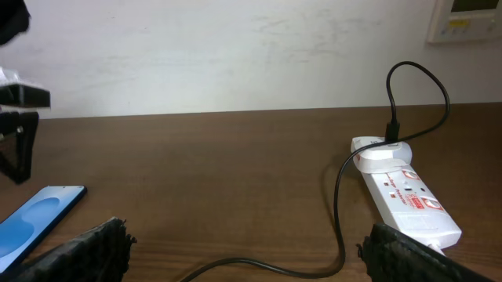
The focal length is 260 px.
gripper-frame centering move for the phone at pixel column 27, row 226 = Left 28.6 cm, down 16.5 cm.
